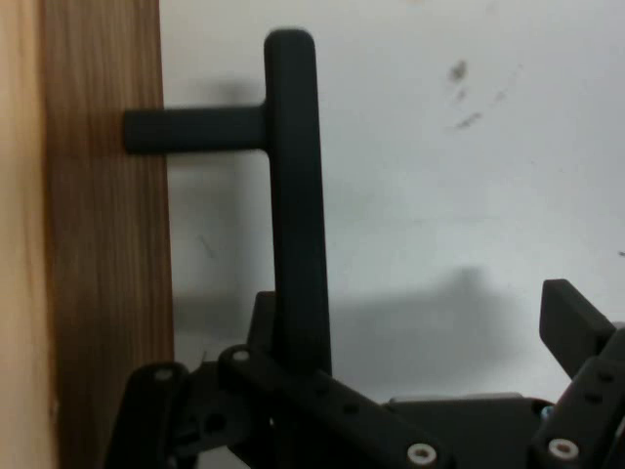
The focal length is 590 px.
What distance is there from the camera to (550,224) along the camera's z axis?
230 millimetres

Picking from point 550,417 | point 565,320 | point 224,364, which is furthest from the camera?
point 565,320

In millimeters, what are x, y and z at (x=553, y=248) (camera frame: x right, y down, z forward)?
(93, 6, 229)

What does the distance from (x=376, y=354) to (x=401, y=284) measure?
28 mm

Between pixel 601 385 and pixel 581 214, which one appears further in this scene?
pixel 581 214

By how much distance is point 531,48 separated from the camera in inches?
9.16

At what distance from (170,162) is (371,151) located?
7.8 centimetres

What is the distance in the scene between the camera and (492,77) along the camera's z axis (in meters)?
0.23

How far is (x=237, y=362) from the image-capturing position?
0.424ft

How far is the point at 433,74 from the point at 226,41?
81 millimetres

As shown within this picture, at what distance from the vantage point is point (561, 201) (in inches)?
9.07

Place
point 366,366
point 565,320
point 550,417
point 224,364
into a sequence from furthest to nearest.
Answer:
point 366,366, point 565,320, point 224,364, point 550,417

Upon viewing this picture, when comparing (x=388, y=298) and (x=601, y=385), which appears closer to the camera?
(x=601, y=385)

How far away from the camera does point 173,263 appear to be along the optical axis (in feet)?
0.75

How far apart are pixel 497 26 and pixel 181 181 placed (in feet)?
0.45

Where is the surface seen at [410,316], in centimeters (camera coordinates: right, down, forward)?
(3.8, 3.2, 22.8)

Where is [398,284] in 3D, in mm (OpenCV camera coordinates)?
(33, 20, 229)

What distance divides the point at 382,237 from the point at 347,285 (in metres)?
0.02

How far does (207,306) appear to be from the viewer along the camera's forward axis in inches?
8.92

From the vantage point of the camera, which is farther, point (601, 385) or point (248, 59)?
point (248, 59)

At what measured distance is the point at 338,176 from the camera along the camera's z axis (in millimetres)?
229

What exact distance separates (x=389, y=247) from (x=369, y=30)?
85mm

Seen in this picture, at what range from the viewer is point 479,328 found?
0.23 m
